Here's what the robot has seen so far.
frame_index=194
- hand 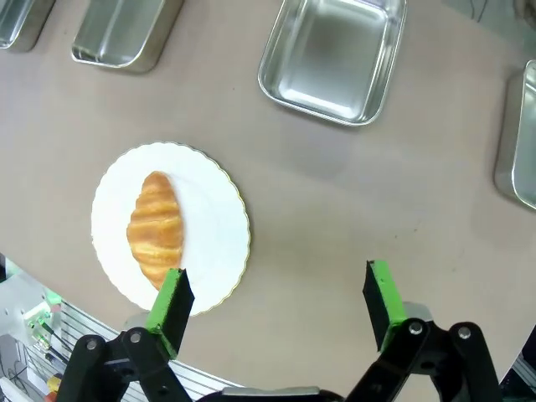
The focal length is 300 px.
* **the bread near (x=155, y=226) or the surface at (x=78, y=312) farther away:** surface at (x=78, y=312)
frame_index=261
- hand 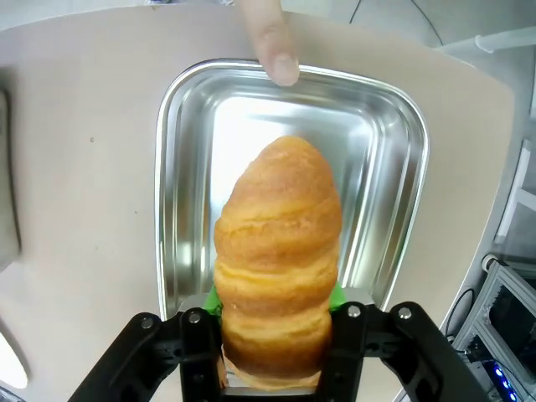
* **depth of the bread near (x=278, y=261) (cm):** 9
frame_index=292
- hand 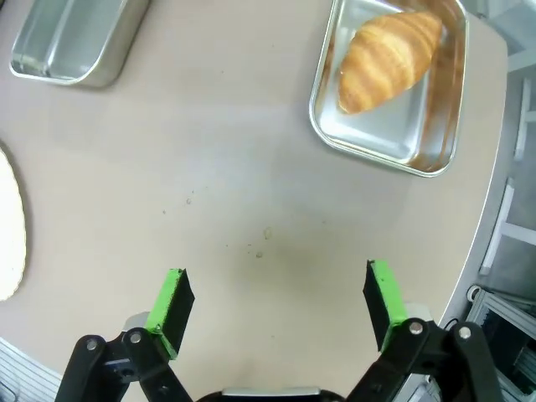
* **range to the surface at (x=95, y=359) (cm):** 8
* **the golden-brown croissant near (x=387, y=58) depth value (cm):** 21
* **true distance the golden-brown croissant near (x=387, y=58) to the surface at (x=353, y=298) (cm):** 21
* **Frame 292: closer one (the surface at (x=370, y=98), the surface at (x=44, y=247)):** surface at (x=370, y=98)
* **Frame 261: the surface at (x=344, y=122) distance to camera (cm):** 17
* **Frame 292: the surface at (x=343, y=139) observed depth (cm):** 25
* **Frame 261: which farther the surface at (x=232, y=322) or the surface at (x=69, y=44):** surface at (x=69, y=44)
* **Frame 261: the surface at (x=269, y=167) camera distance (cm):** 10
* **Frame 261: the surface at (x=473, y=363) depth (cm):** 113
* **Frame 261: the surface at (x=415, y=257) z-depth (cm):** 20
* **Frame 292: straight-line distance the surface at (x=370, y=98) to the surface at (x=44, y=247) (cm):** 36
